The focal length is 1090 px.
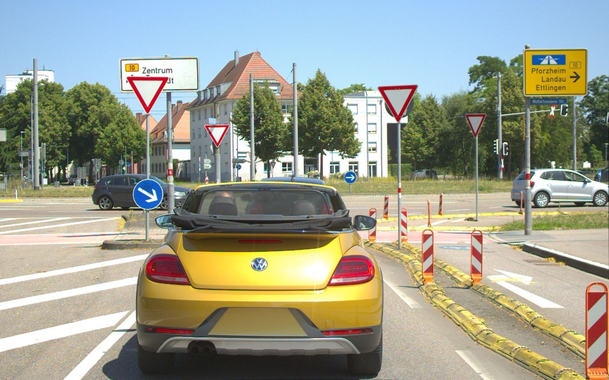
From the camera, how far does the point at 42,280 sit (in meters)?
15.6

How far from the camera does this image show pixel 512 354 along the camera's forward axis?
8966mm

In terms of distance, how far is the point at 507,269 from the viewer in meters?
17.3

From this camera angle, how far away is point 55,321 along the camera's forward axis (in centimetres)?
1114

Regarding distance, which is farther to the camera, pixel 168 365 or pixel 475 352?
pixel 475 352

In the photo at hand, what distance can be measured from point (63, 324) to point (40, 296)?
110 inches

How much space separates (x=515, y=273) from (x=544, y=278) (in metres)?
0.69

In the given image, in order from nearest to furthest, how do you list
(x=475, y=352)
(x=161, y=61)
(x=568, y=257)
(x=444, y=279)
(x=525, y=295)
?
1. (x=475, y=352)
2. (x=525, y=295)
3. (x=444, y=279)
4. (x=568, y=257)
5. (x=161, y=61)

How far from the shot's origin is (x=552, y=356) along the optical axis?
918 cm

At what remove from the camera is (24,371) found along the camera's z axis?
27.1 feet

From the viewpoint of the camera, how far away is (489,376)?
323 inches

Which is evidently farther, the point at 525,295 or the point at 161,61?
the point at 161,61

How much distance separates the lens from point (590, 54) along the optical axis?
2551 centimetres

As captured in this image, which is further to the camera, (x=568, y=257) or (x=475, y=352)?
(x=568, y=257)

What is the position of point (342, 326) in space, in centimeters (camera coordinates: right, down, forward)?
(27, 95, 743)

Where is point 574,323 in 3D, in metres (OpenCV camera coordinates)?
(2.83, 1.42, 11.32)

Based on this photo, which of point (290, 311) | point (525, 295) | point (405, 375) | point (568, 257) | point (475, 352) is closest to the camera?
point (290, 311)

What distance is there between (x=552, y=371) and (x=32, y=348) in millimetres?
4413

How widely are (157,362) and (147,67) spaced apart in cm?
1840

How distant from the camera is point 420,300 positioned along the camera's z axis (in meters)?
13.2

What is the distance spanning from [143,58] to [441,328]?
16.2 metres

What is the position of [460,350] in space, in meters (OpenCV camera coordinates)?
(1.37, 1.42, 9.44)

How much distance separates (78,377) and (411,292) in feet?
22.1
